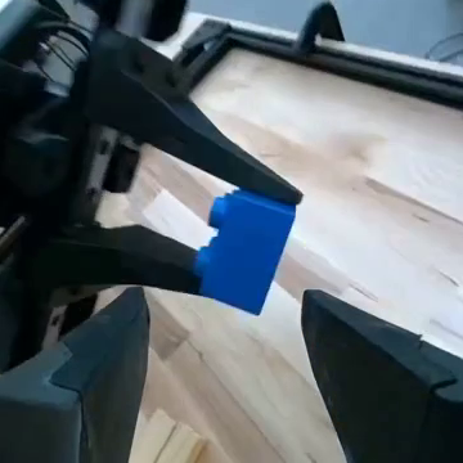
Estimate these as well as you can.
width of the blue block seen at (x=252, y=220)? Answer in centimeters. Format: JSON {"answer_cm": 2.0}
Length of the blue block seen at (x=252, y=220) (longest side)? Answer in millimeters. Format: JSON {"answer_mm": 33}
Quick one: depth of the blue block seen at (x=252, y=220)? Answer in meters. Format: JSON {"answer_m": 0.121}
